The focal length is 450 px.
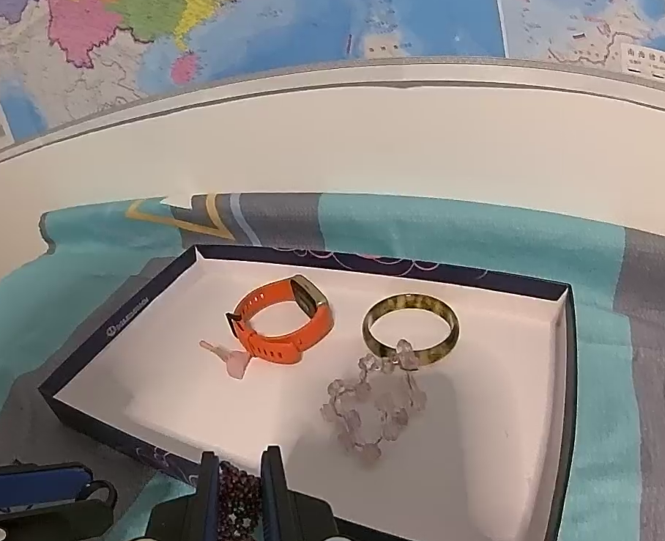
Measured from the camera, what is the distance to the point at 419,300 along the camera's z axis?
302 millimetres

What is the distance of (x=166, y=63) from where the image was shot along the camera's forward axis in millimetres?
385

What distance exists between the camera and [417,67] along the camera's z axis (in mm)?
314

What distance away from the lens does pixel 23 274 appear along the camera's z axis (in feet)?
1.58

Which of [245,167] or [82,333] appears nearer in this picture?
[82,333]

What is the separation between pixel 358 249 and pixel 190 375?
0.599ft

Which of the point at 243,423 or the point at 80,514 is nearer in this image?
the point at 80,514

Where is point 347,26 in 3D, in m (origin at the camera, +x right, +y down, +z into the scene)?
(0.021, -0.191, 0.315)

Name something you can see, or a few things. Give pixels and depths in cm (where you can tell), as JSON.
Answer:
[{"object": "clear bead bracelet", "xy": [369, 407]}, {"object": "orange watch", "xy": [285, 319]}, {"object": "amber bangle", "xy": [411, 324]}, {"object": "dark blue box", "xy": [132, 310], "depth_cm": 31.4}, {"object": "purple beaded bracelet", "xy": [236, 521]}]

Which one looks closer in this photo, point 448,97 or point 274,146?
point 448,97

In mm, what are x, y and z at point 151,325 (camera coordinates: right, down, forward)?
(-138, 40, 323)

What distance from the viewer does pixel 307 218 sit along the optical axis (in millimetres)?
395

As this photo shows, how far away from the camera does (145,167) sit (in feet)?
1.53

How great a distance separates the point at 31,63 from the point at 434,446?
60.0 centimetres

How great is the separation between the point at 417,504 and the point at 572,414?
0.277 ft

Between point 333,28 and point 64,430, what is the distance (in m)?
0.36

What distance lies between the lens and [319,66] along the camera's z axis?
0.34 meters

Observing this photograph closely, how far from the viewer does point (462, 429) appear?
21.7cm
